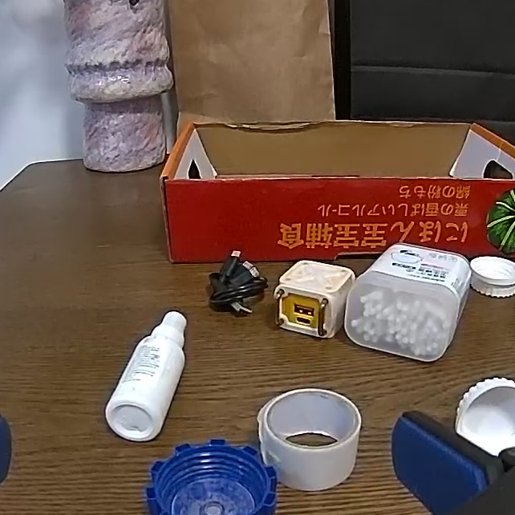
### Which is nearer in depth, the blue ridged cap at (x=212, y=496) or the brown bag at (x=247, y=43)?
the blue ridged cap

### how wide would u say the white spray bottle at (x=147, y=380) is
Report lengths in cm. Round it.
3 cm

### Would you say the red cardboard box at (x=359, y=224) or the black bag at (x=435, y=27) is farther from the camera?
the black bag

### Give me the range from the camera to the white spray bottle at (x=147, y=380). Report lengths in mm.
294 mm

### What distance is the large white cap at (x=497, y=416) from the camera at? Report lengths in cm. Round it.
26 cm

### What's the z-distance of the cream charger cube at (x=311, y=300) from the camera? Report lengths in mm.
366 mm

